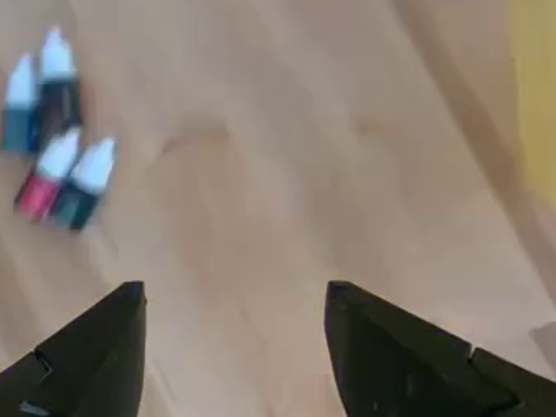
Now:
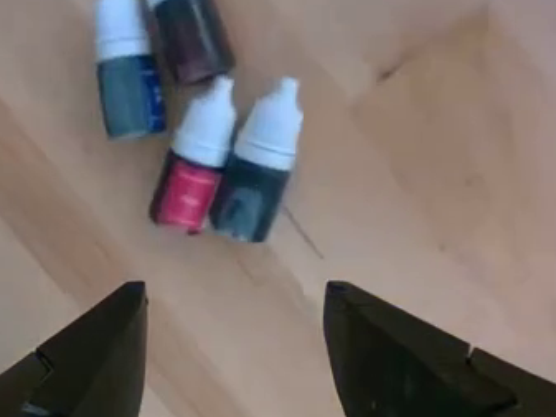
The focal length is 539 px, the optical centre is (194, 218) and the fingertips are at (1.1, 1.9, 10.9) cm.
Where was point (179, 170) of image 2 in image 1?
[35, 181]
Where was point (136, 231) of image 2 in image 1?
[6, 216]
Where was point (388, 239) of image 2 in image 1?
[155, 251]
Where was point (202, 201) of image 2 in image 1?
[45, 203]
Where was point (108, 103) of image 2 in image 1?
[4, 130]
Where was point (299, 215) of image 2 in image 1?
[106, 225]
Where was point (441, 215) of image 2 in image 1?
[188, 246]
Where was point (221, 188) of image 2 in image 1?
[58, 198]
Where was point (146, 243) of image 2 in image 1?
[11, 225]
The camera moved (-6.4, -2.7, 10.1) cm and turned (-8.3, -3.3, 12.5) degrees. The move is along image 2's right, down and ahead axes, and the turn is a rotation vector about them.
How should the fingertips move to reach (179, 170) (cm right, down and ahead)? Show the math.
Match in image 1: (35, 181)
Lens distortion: small
Corrected for the turn = (35, 181) rotated by (8.3, 3.3, -12.5) degrees = (53, 135)
Disparity in x = 53 - 179 = -126 px
Pixels from centre = 53 - 194 = -141 px
Depth = (focal length * move right - pixels from centre * move ahead) / disparity = (539 * (-6.4) - (-141) * 10.1) / (-126) = (-3449.6 - (-1424.1)) / (-126) = -2025.5 / (-126) = 16.1 cm
Right of the camera = (x - centre x) * depth / focal length = (179 - 194) * 16.1 / 539 = -0.4 cm
Down from the camera = (y - centre y) * depth / focal length = (170 - 218) * 16.1 / 539 = -1.4 cm
From the fingertips = (right, down, depth) - fingertips = (-0.4, -1.4, 16.1) - (1.1, 1.9, 10.9) = (-1.5, -3.3, 5.2) cm
Between the fingers? no
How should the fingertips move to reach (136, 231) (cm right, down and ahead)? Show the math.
Match in image 1: (6, 216)
Lens distortion: small
Corrected for the turn = (6, 216) rotated by (8.3, 3.3, -12.5) degrees = (35, 176)
Disparity in x = 35 - 136 = -101 px
Pixels from centre = 35 - 194 = -159 px
Depth = (focal length * move right - pixels from centre * move ahead) / disparity = (539 * (-6.4) - (-159) * 10.1) / (-101) = (-3449.6 - (-1605.9)) / (-101) = -1843.7 / (-101) = 18.3 cm
Right of the camera = (x - centre x) * depth / focal length = (136 - 194) * 18.3 / 539 = -2.0 cm
Down from the camera = (y - centre y) * depth / focal length = (231 - 218) * 18.3 / 539 = 0.4 cm
From the fingertips = (right, down, depth) - fingertips = (-2.0, 0.4, 18.3) - (1.1, 1.9, 10.9) = (-3.1, -1.5, 7.4) cm
Between the fingers? no
